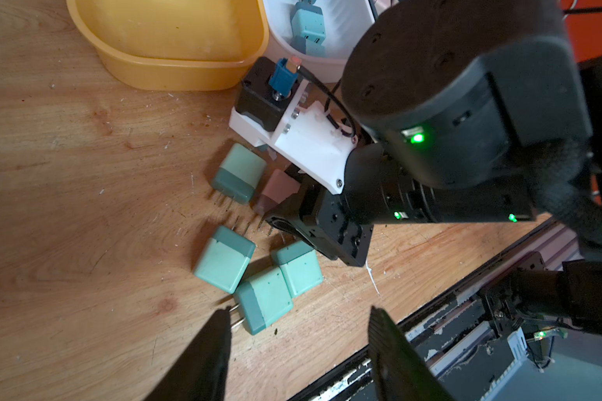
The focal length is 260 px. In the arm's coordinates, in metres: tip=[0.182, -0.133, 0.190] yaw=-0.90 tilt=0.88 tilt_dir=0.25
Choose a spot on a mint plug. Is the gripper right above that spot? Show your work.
Mint plug: at (263, 298)
Going straight down, the gripper lands at: (220, 287)
Gap right in the image ≈ 0.039 m
Gap up in the image ≈ -0.009 m
Image right, in the arm's axes = (cos(yaw), sin(yaw)) = (cos(-0.90), sin(-0.90)) = (0.622, -0.783)
Image up, in the arm's axes = (-sin(yaw), cos(yaw)) = (0.783, 0.622)
Move = gap right · image right + gap up · image up = 0.039 · (0.622, -0.783) + (-0.009) · (0.783, 0.622) = (0.017, -0.036) m
Goal = tip + move = (0.182, -0.133) + (0.017, -0.036) = (0.199, -0.169) m
Distance to move = √(0.017² + (-0.036)²) = 0.040 m
Lined up (within 0.02 m)? 0.040 ≥ 0.02, so no
